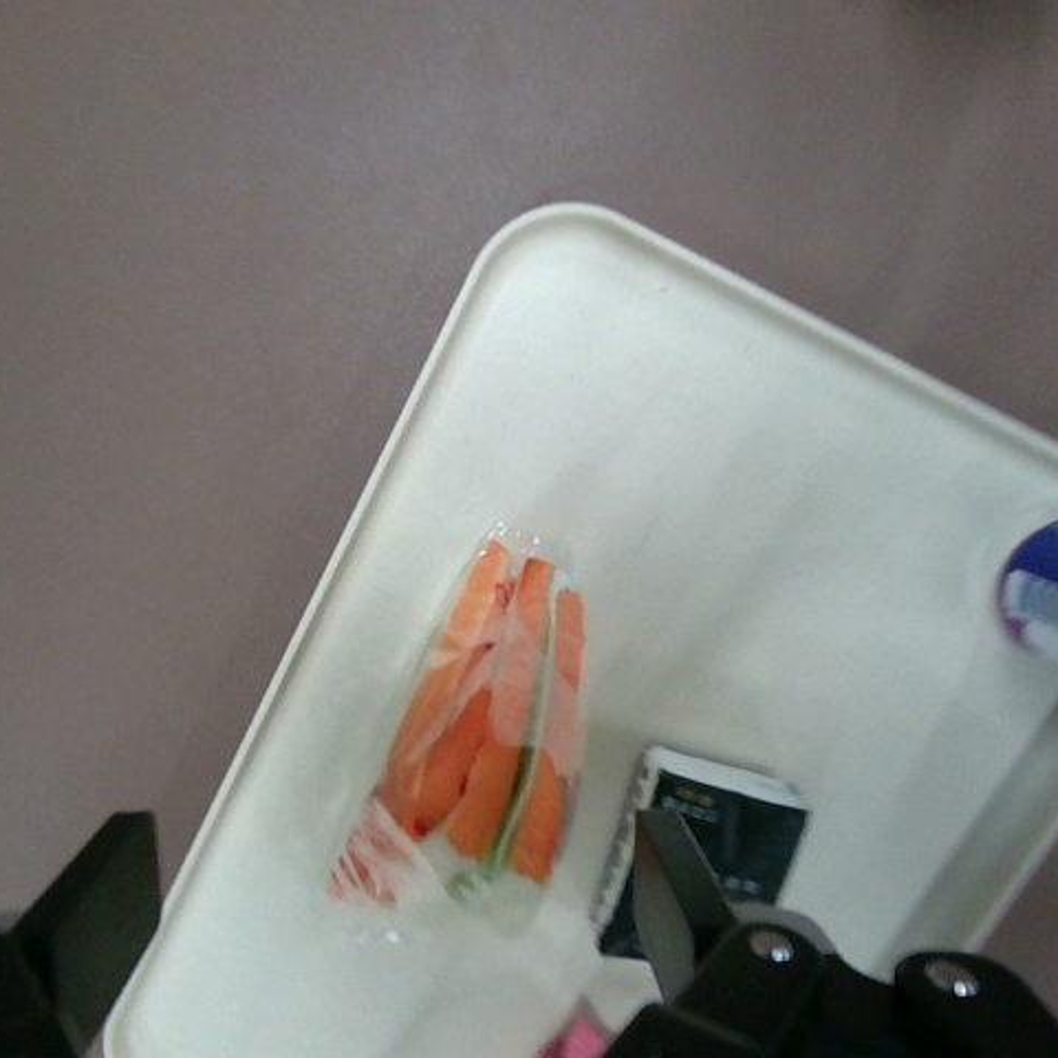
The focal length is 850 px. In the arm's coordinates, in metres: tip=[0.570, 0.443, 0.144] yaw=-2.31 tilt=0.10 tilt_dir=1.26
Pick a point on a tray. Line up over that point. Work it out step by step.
Tray: pixel (781, 552)
Going straight down, the gripper lands at: (451, 667)
Gap right in the image: about 0.107 m
Gap up in the image: about 0.019 m
Image right, in the arm's axes = (cos(yaw), sin(yaw)) = (cos(-2.31), sin(-2.31)) = (-0.674, -0.739)
Image up, in the arm's axes = (-sin(yaw), cos(yaw)) = (0.739, -0.674)
Move = gap right * image right + gap up * image up = 0.107 * (-0.674, -0.739) + 0.019 * (0.739, -0.674) = (-0.058, -0.092) m
Goal = tip + move = (0.570, 0.443) + (-0.058, -0.092) = (0.512, 0.351) m
Length of the move = sqrt((-0.058)^2 + (-0.092)^2) = 0.109 m
Lined up already (within 0.02 m)? 0.109 >= 0.02, so no
